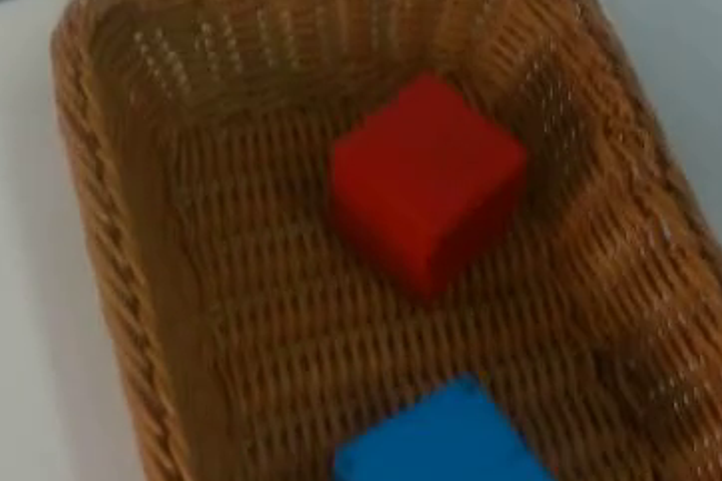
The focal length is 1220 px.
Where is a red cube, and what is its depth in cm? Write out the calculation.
Location: (425, 176)
Endpoints: (357, 249), (487, 120)
Size in the image = √((487 − 357)² + (249 − 120)²) = 183 px
Physical size ≈ 6.5 cm
Distance = focal length × physical size / size in the image = 1220 × 6.5 / 183 = 43.3 cm
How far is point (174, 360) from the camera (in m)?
0.379
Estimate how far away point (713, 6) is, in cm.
53.6
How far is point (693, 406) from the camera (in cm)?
40.3
